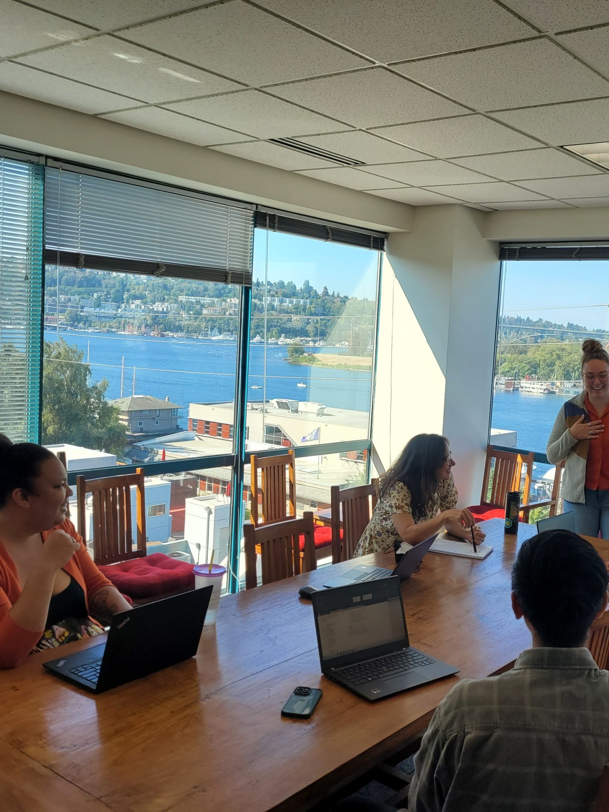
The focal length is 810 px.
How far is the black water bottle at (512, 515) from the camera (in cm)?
402.9
